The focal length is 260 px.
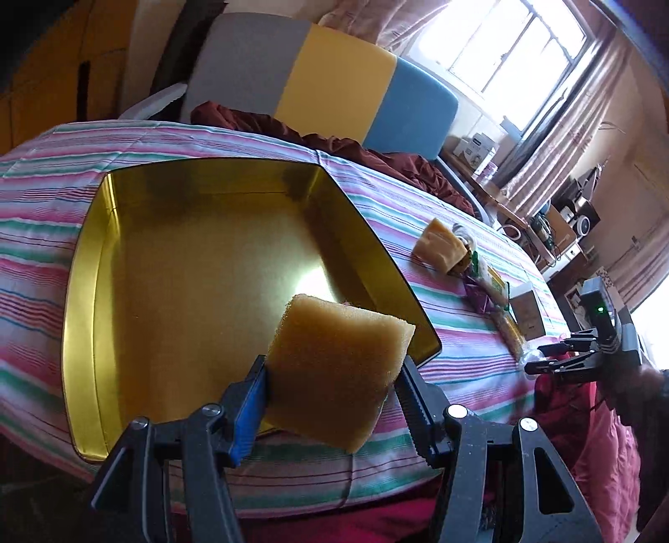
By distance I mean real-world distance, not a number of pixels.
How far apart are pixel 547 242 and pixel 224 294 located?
215.2cm

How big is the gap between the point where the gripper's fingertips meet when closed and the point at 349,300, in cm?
13.9

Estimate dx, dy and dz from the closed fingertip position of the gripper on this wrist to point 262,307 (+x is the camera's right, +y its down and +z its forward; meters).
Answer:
(-0.062, -0.021, 0.092)

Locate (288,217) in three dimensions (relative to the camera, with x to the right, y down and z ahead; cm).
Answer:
(-5.5, -9.2, 30.5)

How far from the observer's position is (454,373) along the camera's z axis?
0.860ft

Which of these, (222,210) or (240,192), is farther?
(240,192)

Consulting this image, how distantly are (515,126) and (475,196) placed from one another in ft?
3.02

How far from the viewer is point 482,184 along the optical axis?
1.21 meters

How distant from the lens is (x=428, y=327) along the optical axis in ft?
0.69

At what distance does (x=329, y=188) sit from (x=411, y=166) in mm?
515

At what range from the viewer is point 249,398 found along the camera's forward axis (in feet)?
0.27

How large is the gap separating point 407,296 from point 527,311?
31.4cm

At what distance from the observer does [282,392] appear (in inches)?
3.96

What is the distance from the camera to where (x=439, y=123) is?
0.91 meters

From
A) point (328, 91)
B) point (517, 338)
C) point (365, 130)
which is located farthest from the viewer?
point (365, 130)

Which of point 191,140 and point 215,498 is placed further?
point 191,140

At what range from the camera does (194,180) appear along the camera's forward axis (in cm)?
25.1

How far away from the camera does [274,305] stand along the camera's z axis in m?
0.23

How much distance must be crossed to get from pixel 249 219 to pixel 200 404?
0.21 meters

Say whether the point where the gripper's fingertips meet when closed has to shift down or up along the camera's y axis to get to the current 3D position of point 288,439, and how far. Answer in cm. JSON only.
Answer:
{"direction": "down", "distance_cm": 7.2}

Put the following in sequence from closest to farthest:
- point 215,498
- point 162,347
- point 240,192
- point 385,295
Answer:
point 215,498 < point 162,347 < point 385,295 < point 240,192

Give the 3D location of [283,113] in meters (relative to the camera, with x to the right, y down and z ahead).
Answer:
(-0.189, -0.680, 0.792)

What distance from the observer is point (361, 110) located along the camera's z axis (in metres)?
0.83

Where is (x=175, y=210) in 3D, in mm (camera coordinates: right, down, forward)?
(-180, -94, 244)

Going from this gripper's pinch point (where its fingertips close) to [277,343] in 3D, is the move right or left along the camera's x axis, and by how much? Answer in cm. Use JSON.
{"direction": "left", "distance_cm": 2.3}

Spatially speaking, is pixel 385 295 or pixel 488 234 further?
pixel 488 234
